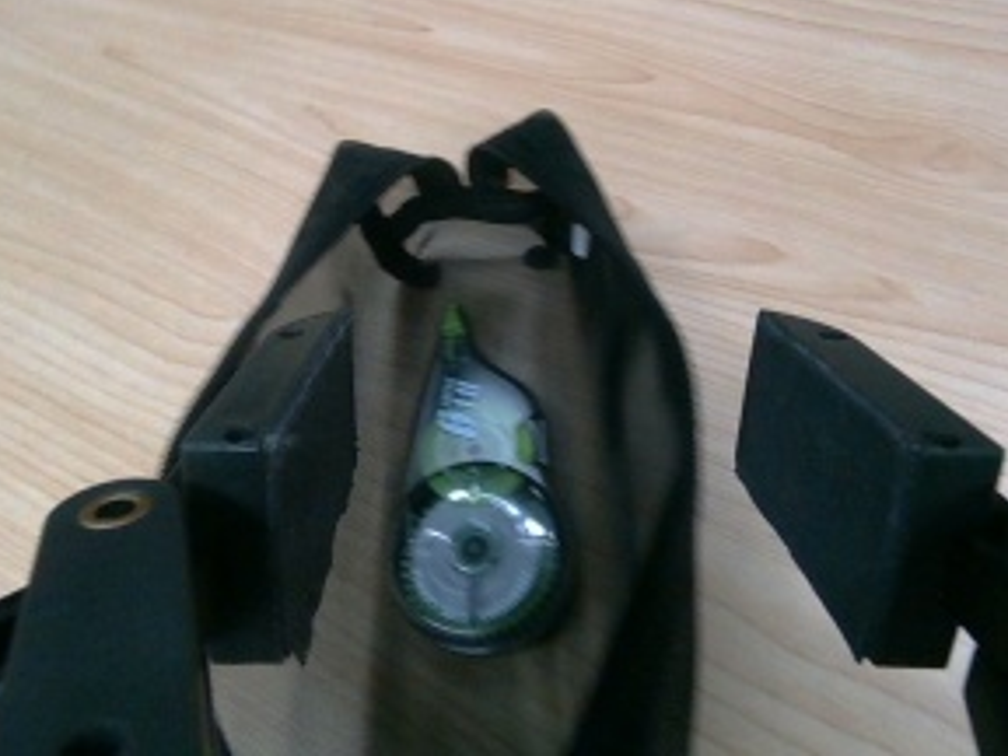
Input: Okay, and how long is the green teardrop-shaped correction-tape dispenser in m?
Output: 0.075 meters.
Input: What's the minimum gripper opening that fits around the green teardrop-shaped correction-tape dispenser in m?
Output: 0.037 meters.
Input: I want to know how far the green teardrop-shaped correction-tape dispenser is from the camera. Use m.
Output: 0.193 meters.
